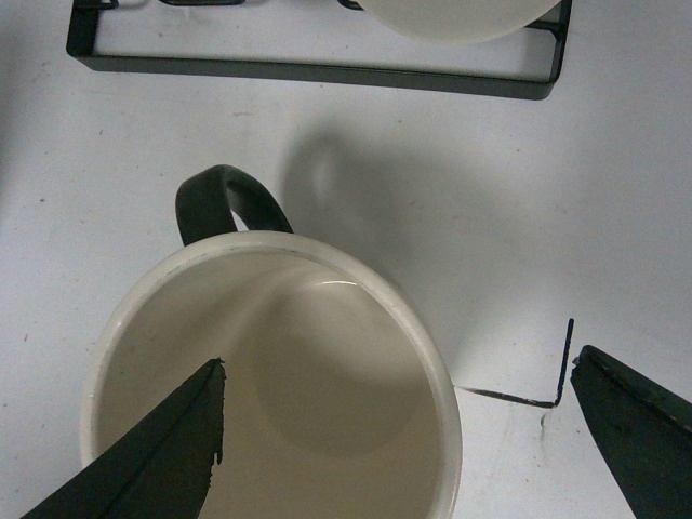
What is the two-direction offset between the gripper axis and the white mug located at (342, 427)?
Left 10 millimetres, then down 78 millimetres.
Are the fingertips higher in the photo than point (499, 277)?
No.
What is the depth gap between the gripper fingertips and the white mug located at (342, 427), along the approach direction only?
About 45 millimetres.
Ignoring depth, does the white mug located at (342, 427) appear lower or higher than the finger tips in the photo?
Lower.
